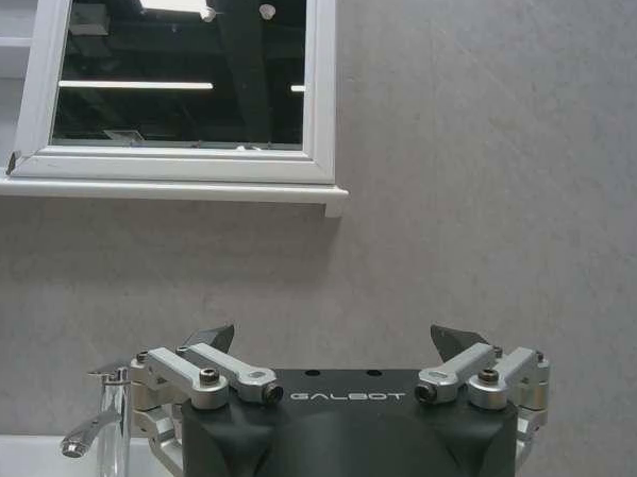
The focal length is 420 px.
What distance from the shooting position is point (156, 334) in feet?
2.21

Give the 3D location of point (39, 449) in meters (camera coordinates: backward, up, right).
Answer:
(-0.617, -0.322, -0.423)

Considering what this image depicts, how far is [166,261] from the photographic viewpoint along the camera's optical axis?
69.4 centimetres

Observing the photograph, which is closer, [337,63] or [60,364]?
[60,364]

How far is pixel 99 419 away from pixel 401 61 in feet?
2.50

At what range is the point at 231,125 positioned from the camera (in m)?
0.64

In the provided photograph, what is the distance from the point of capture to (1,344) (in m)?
0.67

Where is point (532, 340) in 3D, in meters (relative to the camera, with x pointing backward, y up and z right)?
(-0.689, -0.170, 0.355)

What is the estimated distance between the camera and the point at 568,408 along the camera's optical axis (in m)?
0.67

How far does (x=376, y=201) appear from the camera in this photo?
0.72 m

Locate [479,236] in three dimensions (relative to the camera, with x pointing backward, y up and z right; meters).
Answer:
(-0.719, 0.004, 0.278)

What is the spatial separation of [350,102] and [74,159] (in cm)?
46.5

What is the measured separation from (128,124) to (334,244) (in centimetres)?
38.0

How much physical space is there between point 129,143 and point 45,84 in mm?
162

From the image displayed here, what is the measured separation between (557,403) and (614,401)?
0.09 meters

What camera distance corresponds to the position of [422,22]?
79.1 cm

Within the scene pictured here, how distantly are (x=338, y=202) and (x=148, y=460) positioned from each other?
19.02 inches

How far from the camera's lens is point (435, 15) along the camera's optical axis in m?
0.79

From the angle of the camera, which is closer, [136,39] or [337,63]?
[136,39]

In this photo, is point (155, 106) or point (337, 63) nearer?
point (155, 106)

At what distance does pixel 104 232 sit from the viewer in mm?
701
